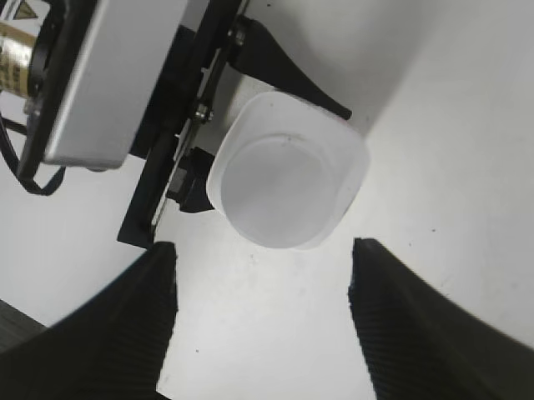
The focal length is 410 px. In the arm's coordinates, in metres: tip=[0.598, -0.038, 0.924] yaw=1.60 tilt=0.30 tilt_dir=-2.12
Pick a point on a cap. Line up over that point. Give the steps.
Cap: at (275, 187)
Where the gripper would land: (276, 249)
Error right in the picture ≈ 0.000 m
Error up in the picture ≈ 0.022 m
Picture right, in the arm's axes = (cos(yaw), sin(yaw)) = (cos(1.60), sin(1.60)) = (-0.029, 1.000)
Picture up, in the arm's axes = (-sin(yaw), cos(yaw)) = (-1.000, -0.029)
Move = error right · picture right + error up · picture up = 0.000 · (-0.029, 1.000) + 0.022 · (-1.000, -0.029) = (-0.022, -0.001) m
New position = tip + move = (0.598, -0.038) + (-0.022, -0.001) = (0.576, -0.039) m
Length of the move = √((-0.022)² + (-0.001)²) = 0.022 m
Lined up already (within 0.02 m)? 0.022 ≥ 0.02, so no
